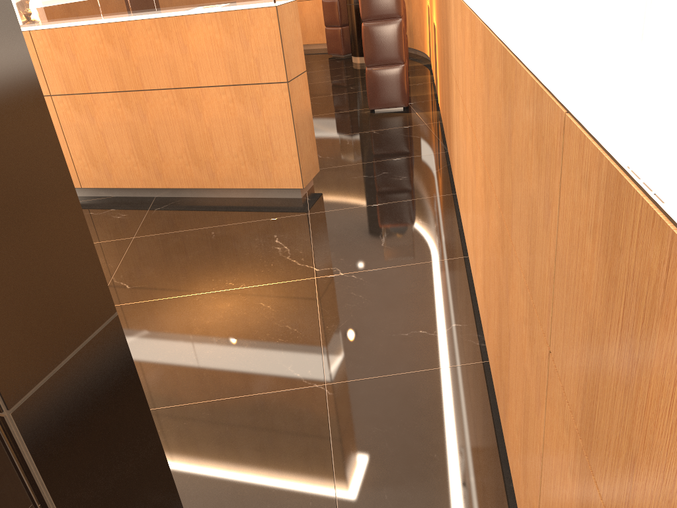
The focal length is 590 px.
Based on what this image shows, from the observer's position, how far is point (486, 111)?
2149 mm

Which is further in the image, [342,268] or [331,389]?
[342,268]

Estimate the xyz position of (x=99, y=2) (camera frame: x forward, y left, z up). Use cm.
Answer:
(440, 179, 189)

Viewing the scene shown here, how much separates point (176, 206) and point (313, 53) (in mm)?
7528

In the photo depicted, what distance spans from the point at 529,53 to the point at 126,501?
1.59 m

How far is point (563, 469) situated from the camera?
1179 mm

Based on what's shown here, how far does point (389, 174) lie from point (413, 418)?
115 inches

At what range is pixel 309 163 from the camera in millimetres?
4747

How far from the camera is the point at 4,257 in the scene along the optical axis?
1.25m

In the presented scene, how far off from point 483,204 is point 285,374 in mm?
1200

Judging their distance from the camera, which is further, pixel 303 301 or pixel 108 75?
pixel 108 75

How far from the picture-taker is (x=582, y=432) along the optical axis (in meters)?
1.02

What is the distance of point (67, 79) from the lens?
4799 mm

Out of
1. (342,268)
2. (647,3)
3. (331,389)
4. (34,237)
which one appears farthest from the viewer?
(342,268)

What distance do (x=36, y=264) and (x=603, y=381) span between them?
118 centimetres

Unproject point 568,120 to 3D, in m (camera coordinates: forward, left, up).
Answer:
(1.00, -0.39, 0.23)

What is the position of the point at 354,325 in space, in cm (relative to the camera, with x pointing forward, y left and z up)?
(307, -8, -37)

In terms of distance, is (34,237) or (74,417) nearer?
(34,237)

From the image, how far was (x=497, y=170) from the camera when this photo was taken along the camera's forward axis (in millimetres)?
1942

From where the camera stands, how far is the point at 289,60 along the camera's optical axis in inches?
168

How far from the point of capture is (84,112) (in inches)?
193

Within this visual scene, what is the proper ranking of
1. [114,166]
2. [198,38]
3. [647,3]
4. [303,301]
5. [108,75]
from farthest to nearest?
[114,166] > [108,75] > [198,38] > [303,301] > [647,3]

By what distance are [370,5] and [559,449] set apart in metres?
6.03
